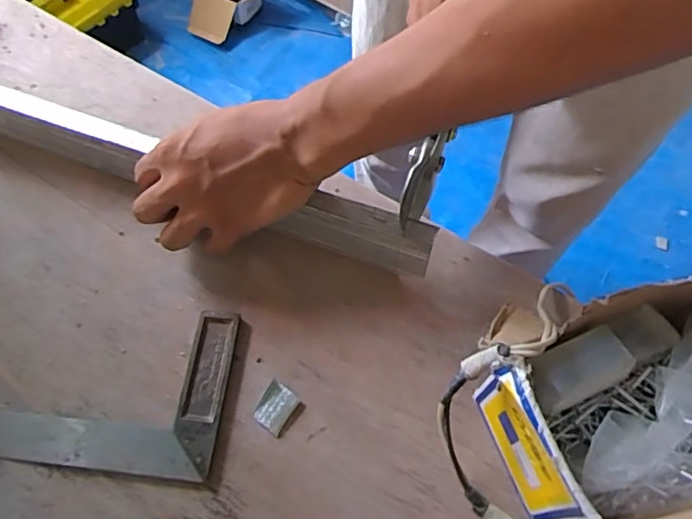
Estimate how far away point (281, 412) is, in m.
0.340
